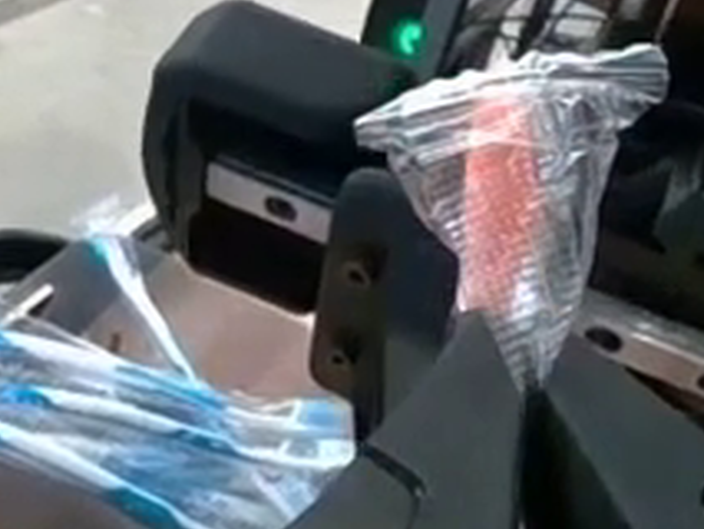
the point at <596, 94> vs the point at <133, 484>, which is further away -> The point at <133, 484>.
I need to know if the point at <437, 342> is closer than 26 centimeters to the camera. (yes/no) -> yes
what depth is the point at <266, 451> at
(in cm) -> Roughly 50.4 centimeters from the viewpoint.
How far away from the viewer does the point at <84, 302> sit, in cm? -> About 52.8 centimeters.
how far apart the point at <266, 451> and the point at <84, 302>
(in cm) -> I get 11.5 centimeters.
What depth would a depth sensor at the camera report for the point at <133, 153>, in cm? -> 246.0 centimeters from the camera.
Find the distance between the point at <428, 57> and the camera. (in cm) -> That's 193.2 centimeters.
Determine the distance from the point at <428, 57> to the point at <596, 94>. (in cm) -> They're about 185.7 centimeters apart.
